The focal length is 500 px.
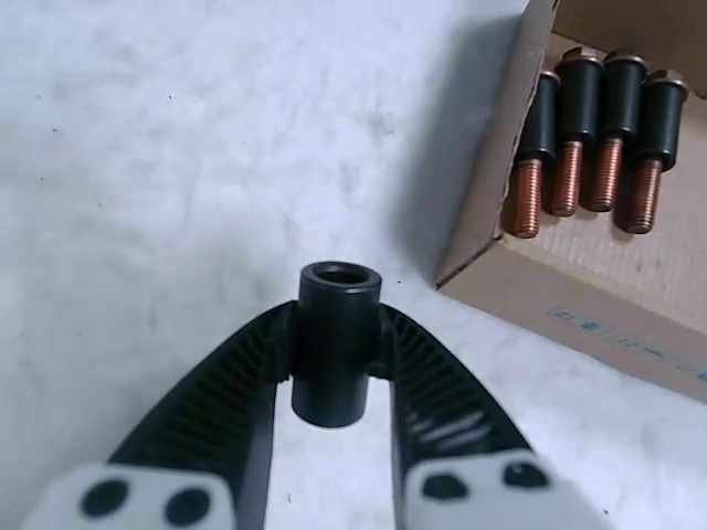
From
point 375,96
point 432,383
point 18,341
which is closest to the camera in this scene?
point 432,383

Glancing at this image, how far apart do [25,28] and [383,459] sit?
0.229 metres

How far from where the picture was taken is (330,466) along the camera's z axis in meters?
0.160

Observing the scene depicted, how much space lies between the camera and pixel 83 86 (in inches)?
8.01

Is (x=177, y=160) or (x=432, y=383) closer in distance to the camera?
(x=432, y=383)

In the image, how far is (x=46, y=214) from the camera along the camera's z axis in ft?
0.589

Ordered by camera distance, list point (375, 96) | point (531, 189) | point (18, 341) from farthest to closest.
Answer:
1. point (375, 96)
2. point (531, 189)
3. point (18, 341)

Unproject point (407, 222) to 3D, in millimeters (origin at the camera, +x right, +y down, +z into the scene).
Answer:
(18, -17, 199)

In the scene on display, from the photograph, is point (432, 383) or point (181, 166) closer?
point (432, 383)

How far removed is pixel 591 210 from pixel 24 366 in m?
0.213

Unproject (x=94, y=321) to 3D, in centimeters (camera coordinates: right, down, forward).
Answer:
(-9.0, 1.9, 16.7)

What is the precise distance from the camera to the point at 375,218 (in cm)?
19.8

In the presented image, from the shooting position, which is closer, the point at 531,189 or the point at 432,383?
the point at 432,383

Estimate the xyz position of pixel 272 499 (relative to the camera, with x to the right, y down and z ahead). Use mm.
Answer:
(-28, 72, 153)

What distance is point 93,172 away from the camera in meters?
0.189

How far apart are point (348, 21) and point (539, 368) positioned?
0.584 ft

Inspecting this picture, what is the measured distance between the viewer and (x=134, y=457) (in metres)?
0.084

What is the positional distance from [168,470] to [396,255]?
4.93 inches

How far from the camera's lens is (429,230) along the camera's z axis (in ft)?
0.653

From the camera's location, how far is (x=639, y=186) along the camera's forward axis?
202 mm

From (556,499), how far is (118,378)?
137 millimetres

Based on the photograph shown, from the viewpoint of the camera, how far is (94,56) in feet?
0.690

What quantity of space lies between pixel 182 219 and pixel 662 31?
206mm
